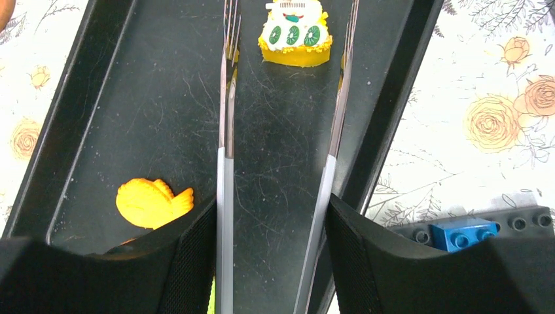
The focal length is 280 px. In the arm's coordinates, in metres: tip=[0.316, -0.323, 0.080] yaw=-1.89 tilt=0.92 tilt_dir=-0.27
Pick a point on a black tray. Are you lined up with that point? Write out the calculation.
Black tray: pixel (129, 129)
Going straight down, the gripper lands at: (280, 188)
Offset right in the image ≈ -0.123 m
Offset up in the image ≈ 0.047 m
Image right, in the arm's axes = (cos(yaw), sin(yaw)) = (cos(-1.89), sin(-1.89)) = (-0.314, -0.949)
Image up, in the arm's axes = (-sin(yaw), cos(yaw)) = (0.949, -0.314)
Move = offset right × image right + offset up × image up = -0.123 × (-0.314, -0.949) + 0.047 × (0.949, -0.314) = (0.083, 0.102) m
New position = tip + move = (0.316, -0.323) + (0.083, 0.102) = (0.399, -0.221) m
Length of the move = √(0.083² + 0.102²) = 0.132 m
Lined up (within 0.02 m)? 0.132 ≥ 0.02, so no
